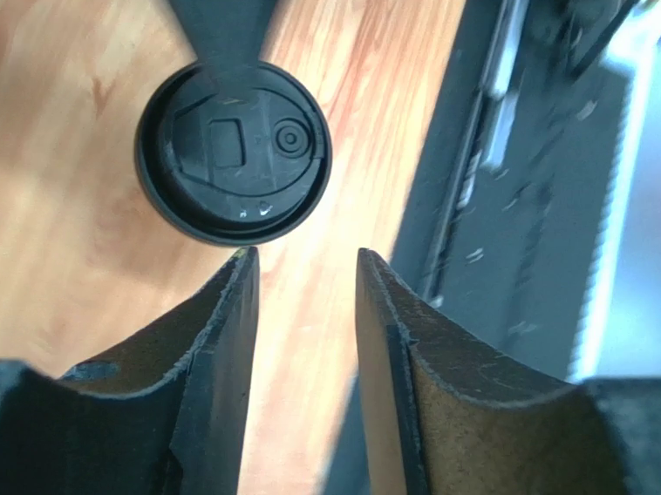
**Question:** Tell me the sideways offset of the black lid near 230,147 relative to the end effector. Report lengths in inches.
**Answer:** left 1.3in

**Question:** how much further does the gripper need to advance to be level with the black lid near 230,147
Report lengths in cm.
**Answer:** around 8.8cm

